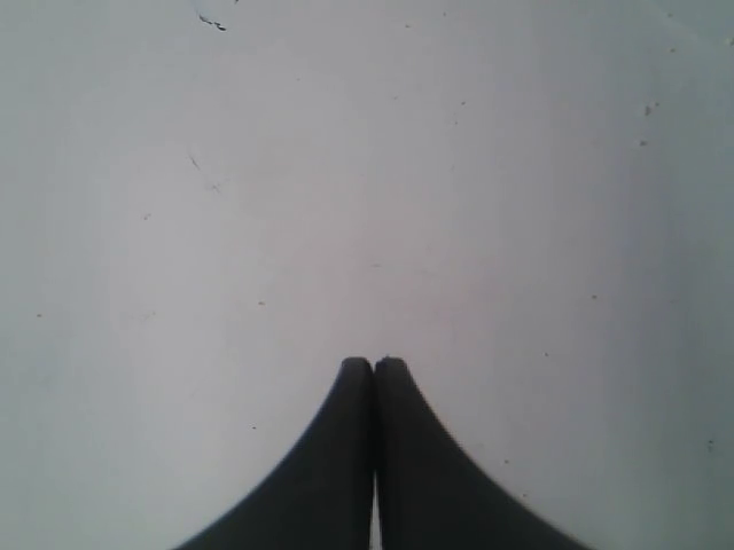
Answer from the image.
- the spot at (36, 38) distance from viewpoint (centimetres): 28
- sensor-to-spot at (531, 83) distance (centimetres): 29
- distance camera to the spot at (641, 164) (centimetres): 29
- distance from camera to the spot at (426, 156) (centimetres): 28
